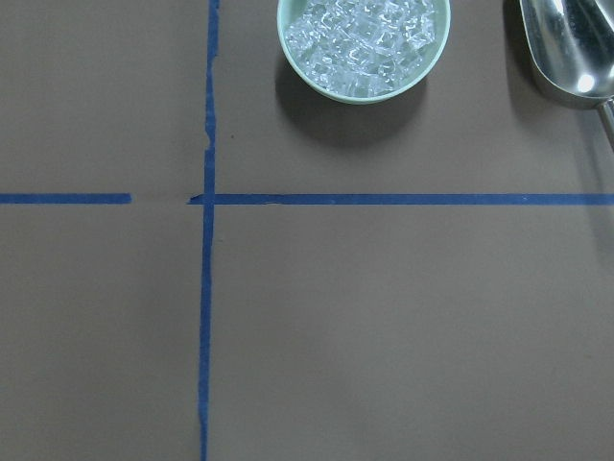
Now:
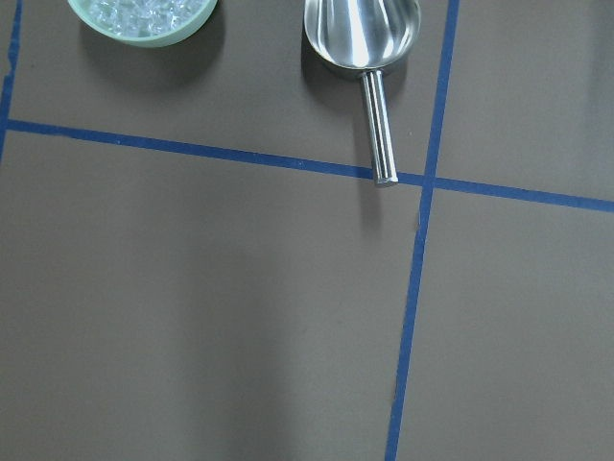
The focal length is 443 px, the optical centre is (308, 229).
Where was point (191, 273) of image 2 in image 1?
[427, 326]
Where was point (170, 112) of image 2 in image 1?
[381, 165]
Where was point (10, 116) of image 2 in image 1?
[216, 191]
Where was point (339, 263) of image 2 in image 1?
[580, 297]
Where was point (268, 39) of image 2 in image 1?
[471, 77]
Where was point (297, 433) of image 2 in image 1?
out of view
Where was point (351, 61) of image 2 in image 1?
[576, 89]
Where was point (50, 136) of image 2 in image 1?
[261, 206]
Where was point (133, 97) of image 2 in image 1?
[341, 154]
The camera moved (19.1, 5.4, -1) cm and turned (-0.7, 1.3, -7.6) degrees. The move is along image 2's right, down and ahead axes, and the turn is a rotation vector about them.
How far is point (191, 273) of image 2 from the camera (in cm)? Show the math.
Same point in image 1: (427, 326)
Lens distortion: small
With the camera's turn undone = (427, 326) rotated by (0.7, -1.3, 7.6) degrees = (403, 334)
Parallax in x = 403 - 191 = 212 px
Pixels from centre = 403 - 308 = 95 px
Depth = (focal length × move right - pixels from centre × move ahead) / parallax = (443 × 19.1 - 95 × (-1)) / 212 = (8461.3 - (-95)) / 212 = 8556.3 / 212 = 40.4 cm
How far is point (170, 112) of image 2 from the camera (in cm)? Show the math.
Same point in image 1: (381, 165)
Lens distortion: small
With the camera's turn undone = (381, 165) rotated by (0.7, -1.3, 7.6) degrees = (379, 169)
Parallax in x = 379 - 170 = 209 px
Pixels from centre = 379 - 308 = 71 px
Depth = (focal length × move right - pixels from centre × move ahead) / parallax = (443 × 19.1 - 71 × (-1)) / 209 = (8461.3 - (-71)) / 209 = 8532.3 / 209 = 40.8 cm
